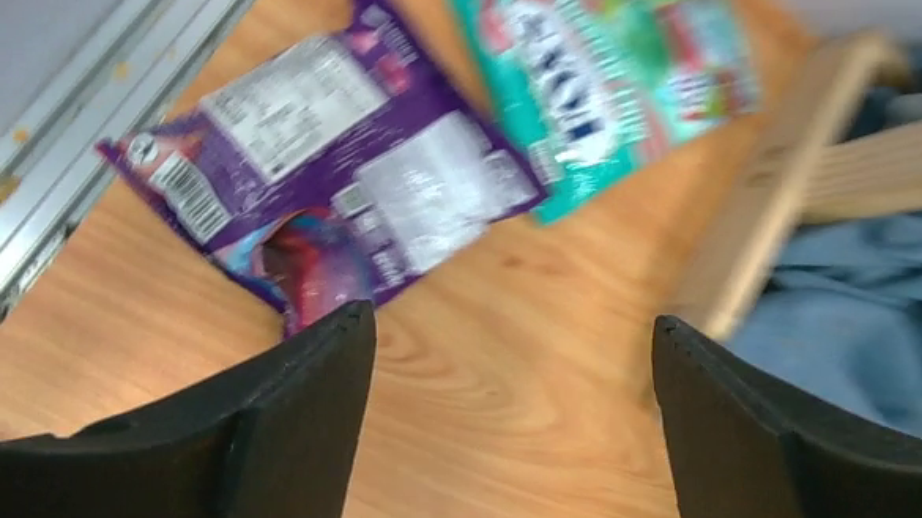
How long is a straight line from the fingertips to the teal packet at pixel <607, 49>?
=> 23.3 cm away.
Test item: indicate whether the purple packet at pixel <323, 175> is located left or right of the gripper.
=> Left, I think.
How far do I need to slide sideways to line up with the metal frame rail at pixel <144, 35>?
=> That's 19.6 cm left.
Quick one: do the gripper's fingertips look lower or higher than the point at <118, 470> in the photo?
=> The gripper's fingertips are higher in the photo.
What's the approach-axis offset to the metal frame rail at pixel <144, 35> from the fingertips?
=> That'd be 20.1 cm.
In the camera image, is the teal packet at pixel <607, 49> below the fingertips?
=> No.
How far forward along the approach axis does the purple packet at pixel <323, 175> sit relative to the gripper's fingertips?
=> The purple packet at pixel <323, 175> is 10.2 cm ahead.
